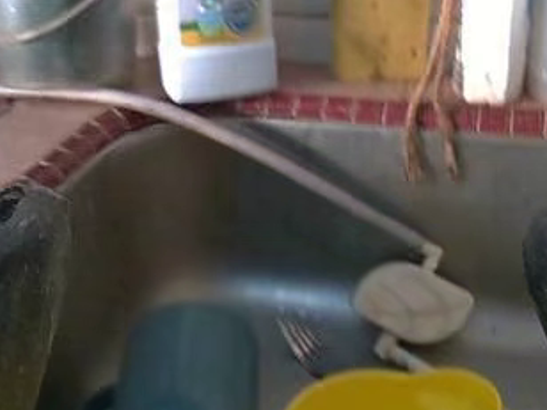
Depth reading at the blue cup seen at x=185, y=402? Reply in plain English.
The blue cup seen at x=185, y=402 sits about 37.2 cm away.
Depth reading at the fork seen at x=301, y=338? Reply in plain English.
The fork seen at x=301, y=338 sits about 49.9 cm away.
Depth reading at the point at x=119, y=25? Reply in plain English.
The point at x=119, y=25 sits about 47.4 cm away.
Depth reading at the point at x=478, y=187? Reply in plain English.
The point at x=478, y=187 sits about 46.9 cm away.
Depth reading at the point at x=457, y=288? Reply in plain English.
The point at x=457, y=288 sits about 48.5 cm away.
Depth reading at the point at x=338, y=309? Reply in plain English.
The point at x=338, y=309 sits about 51.2 cm away.
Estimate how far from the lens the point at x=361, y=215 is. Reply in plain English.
Close to 48.3 cm.
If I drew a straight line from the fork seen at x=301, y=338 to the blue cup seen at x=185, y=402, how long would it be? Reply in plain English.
Just about 14.3 cm.
